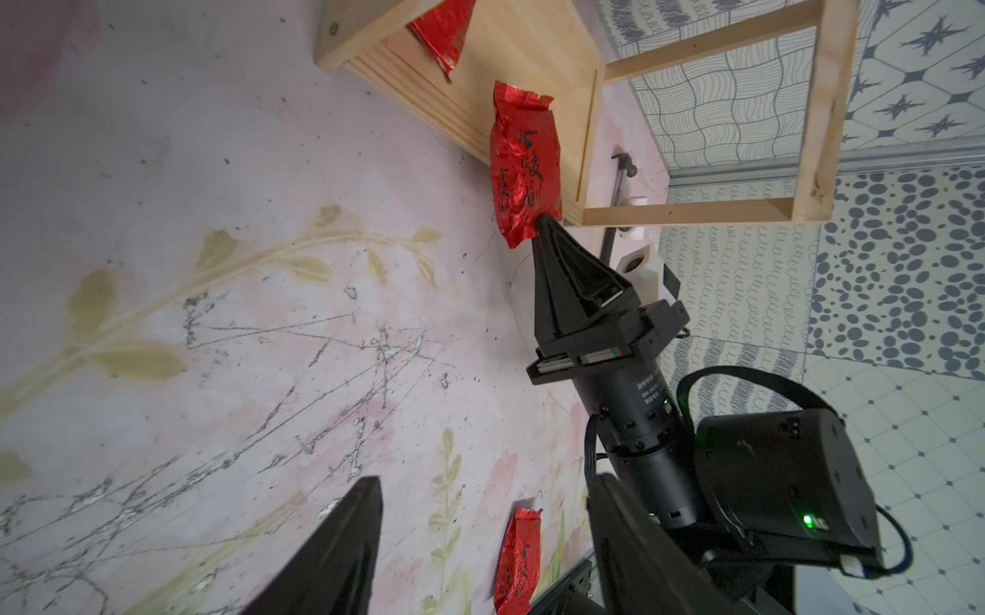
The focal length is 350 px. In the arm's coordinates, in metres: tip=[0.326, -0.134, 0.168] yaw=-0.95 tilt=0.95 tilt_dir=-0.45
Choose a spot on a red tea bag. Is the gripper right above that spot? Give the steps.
Red tea bag: pixel (525, 148)
Where the gripper would land: (275, 387)
Gap right in the picture ≈ 0.118 m
Gap up in the picture ≈ 0.131 m
Picture right, in the arm's axes = (cos(yaw), sin(yaw)) = (cos(-0.95), sin(-0.95)) = (0.582, -0.813)
Picture up, in the arm's axes = (-sin(yaw), cos(yaw)) = (0.813, 0.582)
Move = gap right × picture right + gap up × picture up = 0.118 × (0.582, -0.813) + 0.131 × (0.813, 0.582) = (0.175, -0.020) m
Goal = tip + move = (0.326, -0.134) + (0.175, -0.020) = (0.501, -0.154) m
Distance to move = √(0.175² + (-0.020)²) = 0.176 m
Lined up (within 0.02 m)? 0.176 ≥ 0.02, so no
